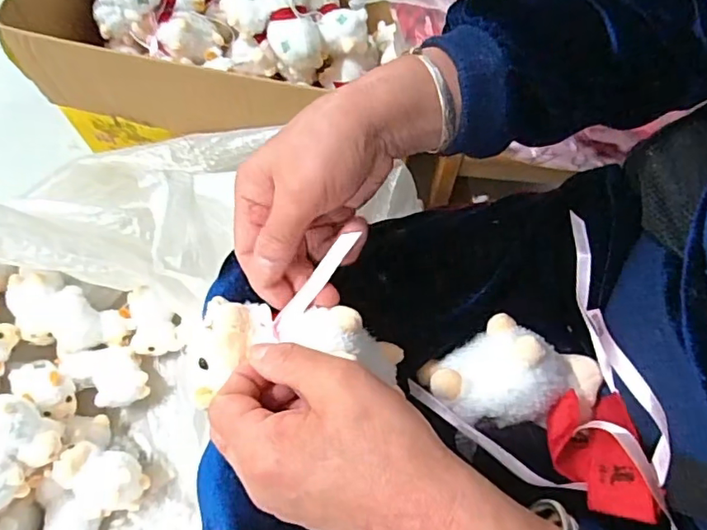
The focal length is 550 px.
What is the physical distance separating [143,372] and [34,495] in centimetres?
19.3

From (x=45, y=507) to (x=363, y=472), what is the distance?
62.7 cm

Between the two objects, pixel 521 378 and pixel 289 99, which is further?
pixel 289 99

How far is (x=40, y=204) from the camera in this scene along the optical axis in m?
0.73

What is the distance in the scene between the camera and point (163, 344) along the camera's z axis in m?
0.78

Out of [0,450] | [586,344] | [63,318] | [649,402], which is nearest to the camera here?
[649,402]

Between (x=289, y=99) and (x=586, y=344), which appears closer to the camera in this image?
(x=586, y=344)

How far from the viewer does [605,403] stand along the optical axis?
0.37m

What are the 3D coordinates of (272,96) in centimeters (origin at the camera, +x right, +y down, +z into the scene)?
(-9.7, -20.3, 66.1)

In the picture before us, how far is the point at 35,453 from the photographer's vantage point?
64.2 cm

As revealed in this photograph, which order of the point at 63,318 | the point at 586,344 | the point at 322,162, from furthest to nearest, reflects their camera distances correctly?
the point at 63,318, the point at 586,344, the point at 322,162

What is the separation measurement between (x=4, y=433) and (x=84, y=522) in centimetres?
15.3

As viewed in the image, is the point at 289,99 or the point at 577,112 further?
the point at 289,99

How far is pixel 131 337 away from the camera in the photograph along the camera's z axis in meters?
0.78

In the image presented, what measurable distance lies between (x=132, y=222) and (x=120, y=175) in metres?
0.07

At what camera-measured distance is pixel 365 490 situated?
233mm

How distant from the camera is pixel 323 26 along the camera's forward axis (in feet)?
2.60

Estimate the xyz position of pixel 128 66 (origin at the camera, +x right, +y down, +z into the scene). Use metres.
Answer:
(-0.273, -0.241, 0.672)

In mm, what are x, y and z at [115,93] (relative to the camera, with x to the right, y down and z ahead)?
(-311, -224, 722)

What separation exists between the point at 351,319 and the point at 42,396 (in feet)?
1.88

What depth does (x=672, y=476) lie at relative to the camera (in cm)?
31.4

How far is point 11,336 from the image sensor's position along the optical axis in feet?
2.42

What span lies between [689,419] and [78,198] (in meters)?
0.74
